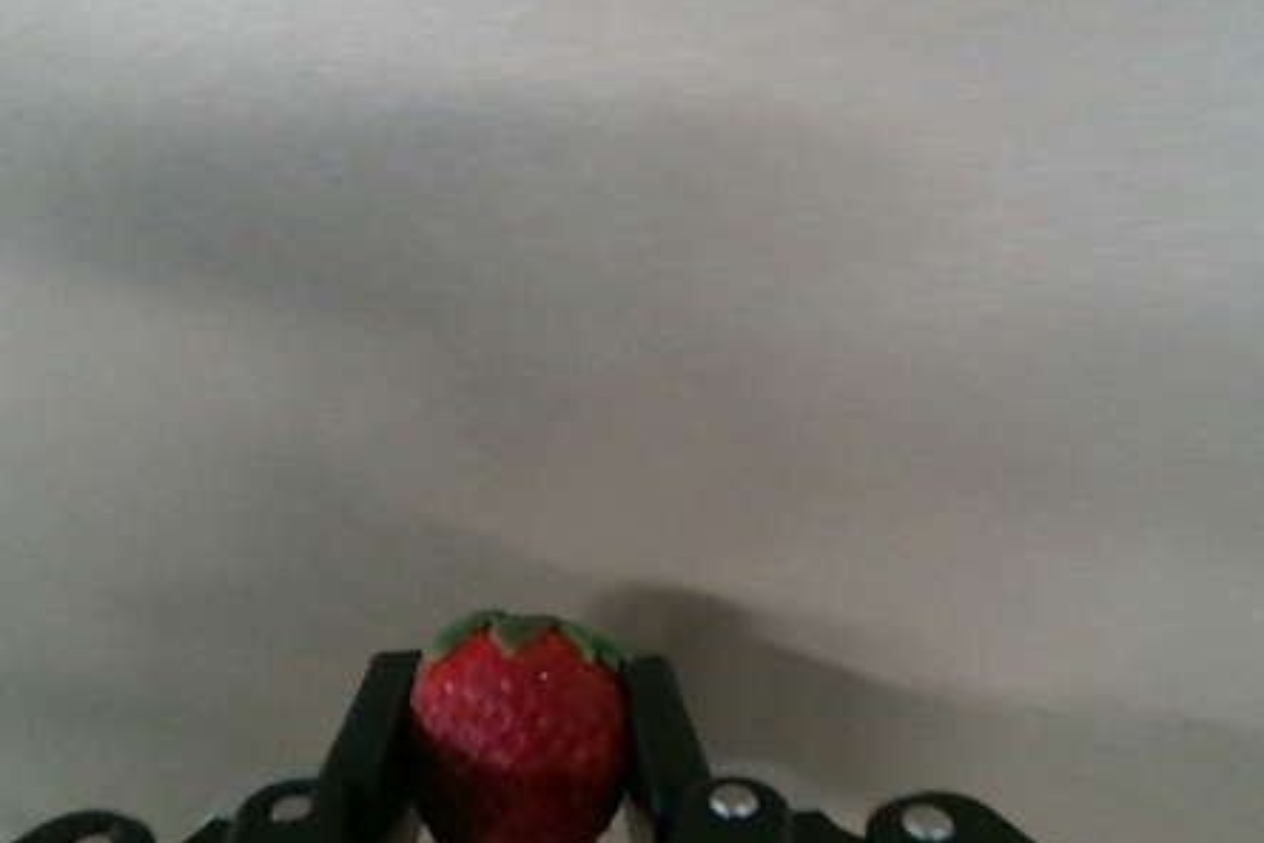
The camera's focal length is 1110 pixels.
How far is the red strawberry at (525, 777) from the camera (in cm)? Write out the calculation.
True size: about 2.6 cm
Opposite edges: (414, 777), (622, 777)
Apparent size = 622 - 414 = 208 px
Depth = focal length * true size / apparent size = 1110 * 2.6 / 208 = 13.9 cm
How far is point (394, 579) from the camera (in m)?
0.174
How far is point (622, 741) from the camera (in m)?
0.139
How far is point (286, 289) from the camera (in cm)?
17.2
